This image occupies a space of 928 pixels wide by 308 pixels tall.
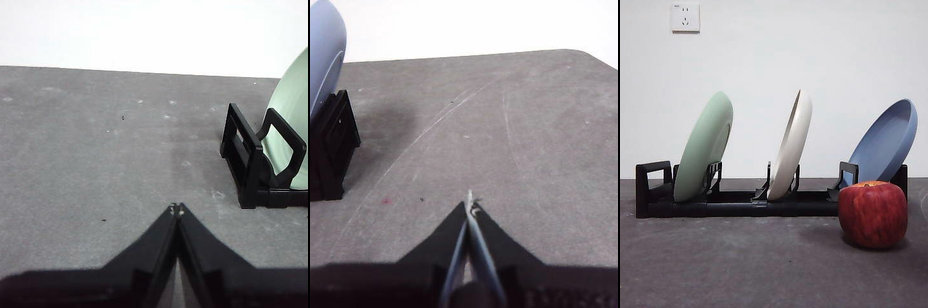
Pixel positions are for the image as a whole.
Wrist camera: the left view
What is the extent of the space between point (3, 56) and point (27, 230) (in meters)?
0.59

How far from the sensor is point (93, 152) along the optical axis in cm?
40.8

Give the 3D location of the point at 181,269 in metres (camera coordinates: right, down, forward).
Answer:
(0.011, 0.045, 0.112)

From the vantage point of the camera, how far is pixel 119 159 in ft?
1.30

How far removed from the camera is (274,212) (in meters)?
0.32

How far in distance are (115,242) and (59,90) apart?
0.42m

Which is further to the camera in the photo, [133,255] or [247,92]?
[247,92]

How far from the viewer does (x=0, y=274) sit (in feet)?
0.81

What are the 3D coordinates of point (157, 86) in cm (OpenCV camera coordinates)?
(0.8, -15.3, 65.9)

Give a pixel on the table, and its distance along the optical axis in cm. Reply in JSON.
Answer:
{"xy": [75, 147], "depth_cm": 41.6}

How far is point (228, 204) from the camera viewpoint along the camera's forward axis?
325mm

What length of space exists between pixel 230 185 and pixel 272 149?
0.286 feet

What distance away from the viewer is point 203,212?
0.31 metres

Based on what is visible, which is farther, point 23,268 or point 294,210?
point 294,210

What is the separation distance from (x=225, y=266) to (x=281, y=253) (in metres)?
0.22

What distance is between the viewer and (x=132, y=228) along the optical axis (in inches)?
11.43

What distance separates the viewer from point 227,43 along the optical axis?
0.72 m

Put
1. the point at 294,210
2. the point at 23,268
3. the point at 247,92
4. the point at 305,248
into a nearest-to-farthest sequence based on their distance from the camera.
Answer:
the point at 23,268 → the point at 305,248 → the point at 294,210 → the point at 247,92
